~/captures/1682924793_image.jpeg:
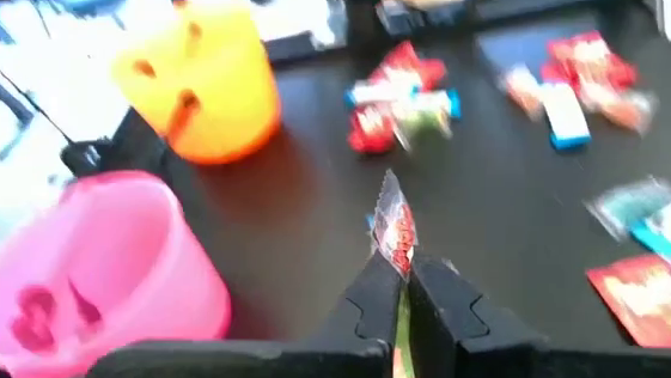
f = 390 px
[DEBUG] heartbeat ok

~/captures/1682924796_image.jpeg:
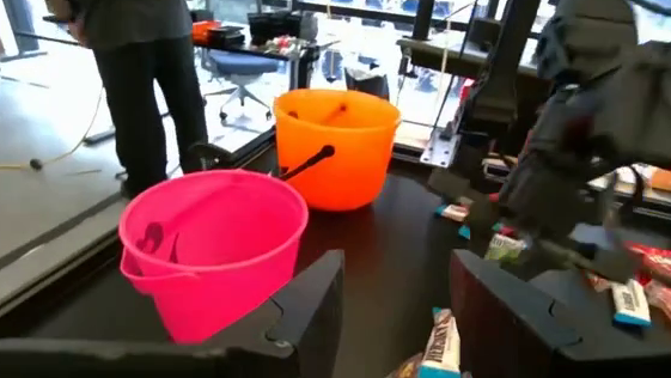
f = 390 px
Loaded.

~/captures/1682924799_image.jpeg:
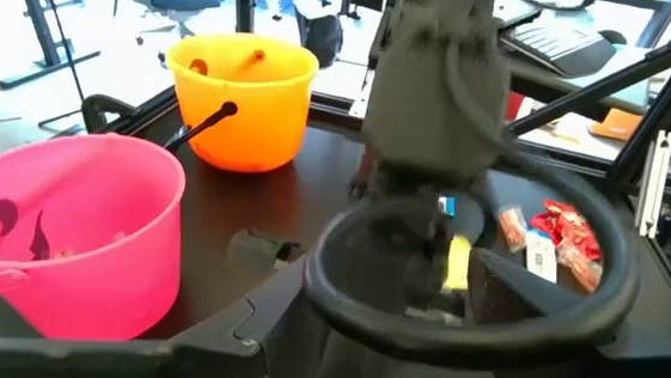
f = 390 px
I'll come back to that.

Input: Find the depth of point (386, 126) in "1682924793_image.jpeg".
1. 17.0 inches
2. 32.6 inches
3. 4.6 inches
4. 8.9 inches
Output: 1. 17.0 inches
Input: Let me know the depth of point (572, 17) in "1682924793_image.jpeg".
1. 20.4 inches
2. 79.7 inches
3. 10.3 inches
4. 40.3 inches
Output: 1. 20.4 inches
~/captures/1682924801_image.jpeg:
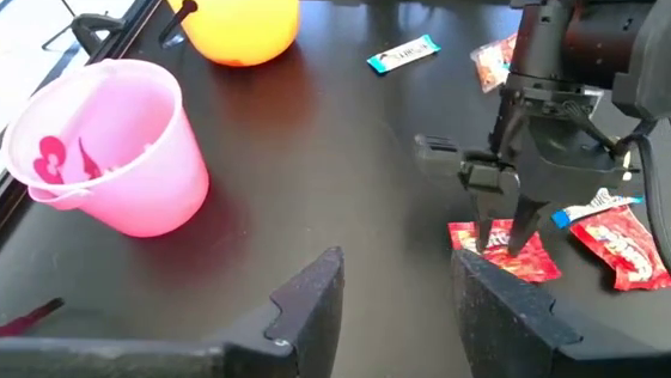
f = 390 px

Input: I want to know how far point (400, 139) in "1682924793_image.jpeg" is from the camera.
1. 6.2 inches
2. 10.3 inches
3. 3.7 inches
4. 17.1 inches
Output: 4. 17.1 inches
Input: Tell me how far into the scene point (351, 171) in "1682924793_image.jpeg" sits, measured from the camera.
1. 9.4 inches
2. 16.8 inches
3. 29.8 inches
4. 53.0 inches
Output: 2. 16.8 inches
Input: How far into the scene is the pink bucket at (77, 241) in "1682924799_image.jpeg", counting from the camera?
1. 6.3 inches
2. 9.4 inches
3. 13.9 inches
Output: 3. 13.9 inches
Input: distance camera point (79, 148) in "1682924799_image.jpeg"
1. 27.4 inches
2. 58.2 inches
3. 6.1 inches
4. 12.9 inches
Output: 4. 12.9 inches
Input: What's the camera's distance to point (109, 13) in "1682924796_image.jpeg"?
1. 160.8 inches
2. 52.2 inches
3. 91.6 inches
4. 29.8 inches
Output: 2. 52.2 inches
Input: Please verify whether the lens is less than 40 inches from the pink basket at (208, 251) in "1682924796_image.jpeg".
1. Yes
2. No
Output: 1. Yes
